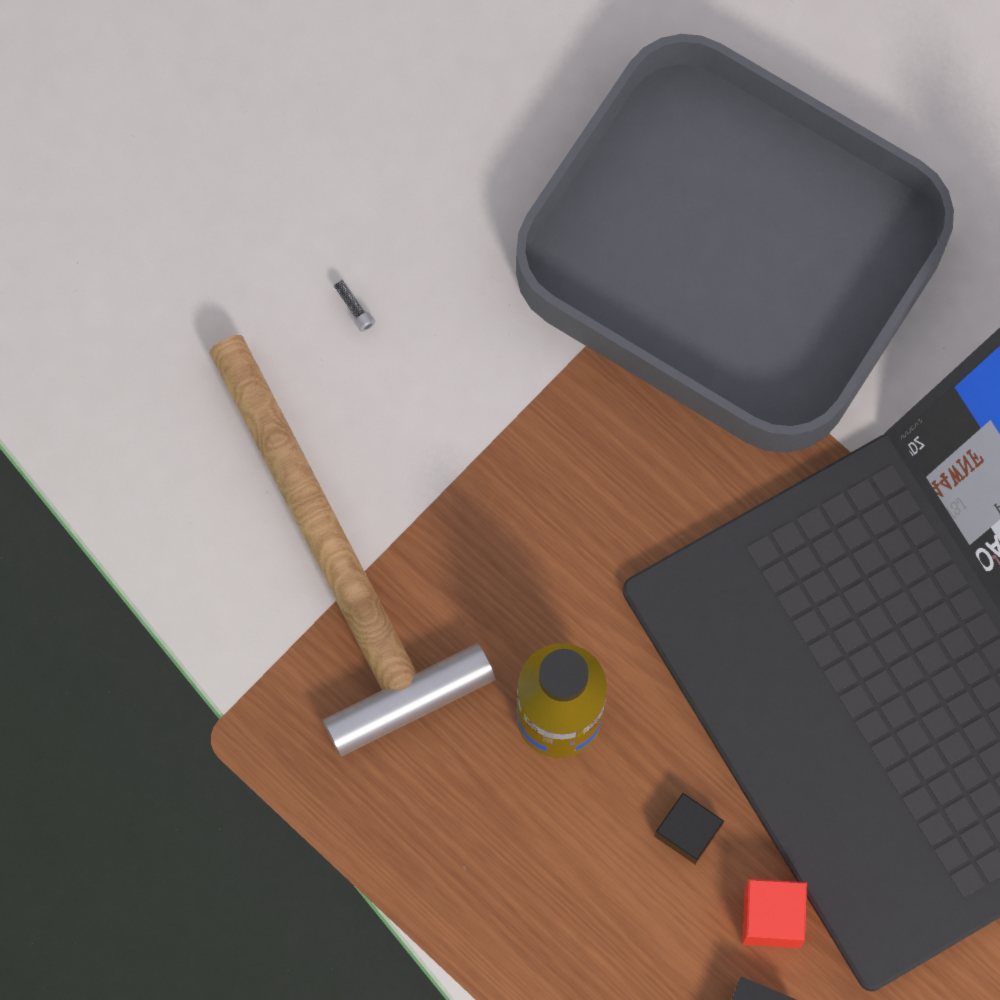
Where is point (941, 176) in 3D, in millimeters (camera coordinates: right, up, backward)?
(296, 217, -2286)

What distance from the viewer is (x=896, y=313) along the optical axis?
2216mm

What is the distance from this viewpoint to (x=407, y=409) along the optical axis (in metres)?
2.24

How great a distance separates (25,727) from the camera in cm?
287.6

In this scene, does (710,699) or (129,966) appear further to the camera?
(129,966)

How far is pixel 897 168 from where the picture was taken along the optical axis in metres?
2.26

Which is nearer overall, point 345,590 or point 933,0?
point 345,590

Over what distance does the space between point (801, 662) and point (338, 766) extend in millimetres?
303

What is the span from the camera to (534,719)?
6.871 ft

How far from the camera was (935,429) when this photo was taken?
2.19m

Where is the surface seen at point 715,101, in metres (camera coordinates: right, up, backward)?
(0.145, 0.268, -2.296)

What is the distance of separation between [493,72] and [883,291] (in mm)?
302

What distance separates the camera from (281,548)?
221.3 cm

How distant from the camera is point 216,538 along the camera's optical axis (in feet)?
7.26

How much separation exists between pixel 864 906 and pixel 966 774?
107mm

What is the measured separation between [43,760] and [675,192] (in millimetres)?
883
